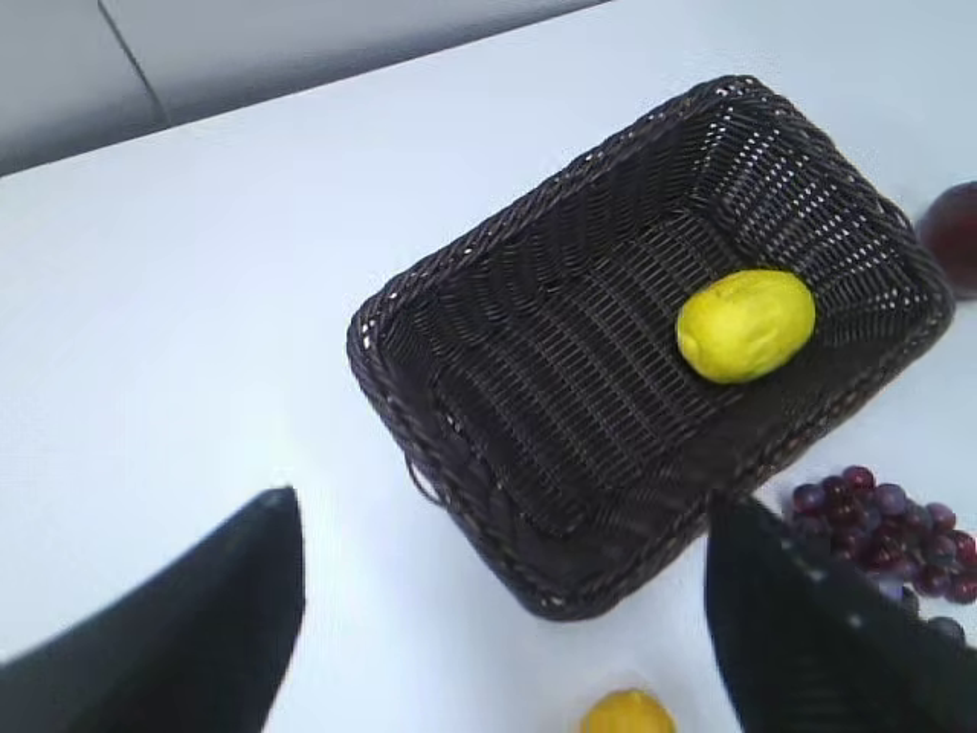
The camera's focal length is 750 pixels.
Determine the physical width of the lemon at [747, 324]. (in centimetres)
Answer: Approximately 8.9cm
